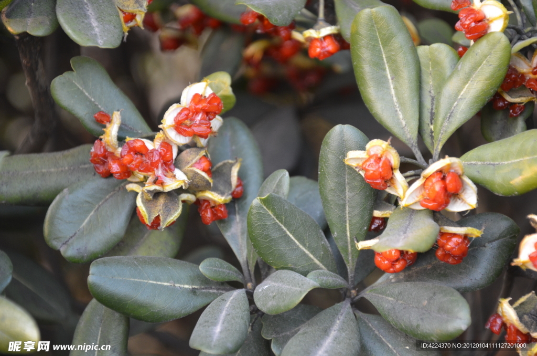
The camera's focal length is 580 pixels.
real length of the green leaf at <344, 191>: 5.3 cm
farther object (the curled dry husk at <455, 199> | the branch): The branch
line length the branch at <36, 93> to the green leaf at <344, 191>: 13.6 cm
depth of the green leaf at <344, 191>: 19.7 cm
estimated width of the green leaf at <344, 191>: 1.8 cm
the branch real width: 0.8 cm
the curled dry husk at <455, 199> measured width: 2.1 cm
